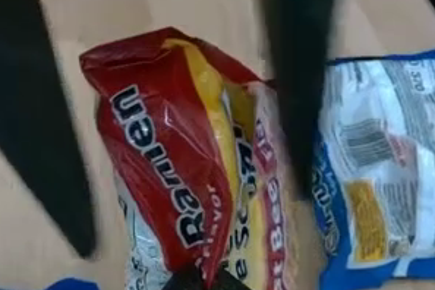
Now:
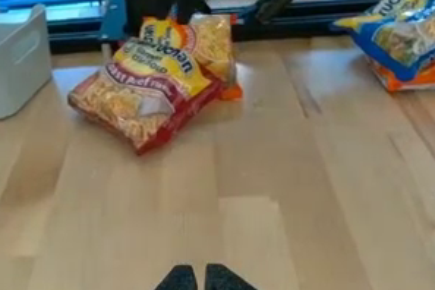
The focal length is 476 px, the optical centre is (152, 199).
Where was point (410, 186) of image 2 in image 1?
[237, 4]
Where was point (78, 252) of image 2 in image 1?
out of view
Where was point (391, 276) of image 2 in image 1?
hidden
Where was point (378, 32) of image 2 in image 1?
out of view
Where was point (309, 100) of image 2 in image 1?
out of view
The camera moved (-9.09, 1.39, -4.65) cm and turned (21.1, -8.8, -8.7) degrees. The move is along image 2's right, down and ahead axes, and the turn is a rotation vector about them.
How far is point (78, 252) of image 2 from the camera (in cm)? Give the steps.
In image 1: out of view, so can't triangulate
Depth ≈ 36.4 cm
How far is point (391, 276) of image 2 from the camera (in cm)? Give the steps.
In image 1: hidden, so can't triangulate
Depth ≈ 32.4 cm
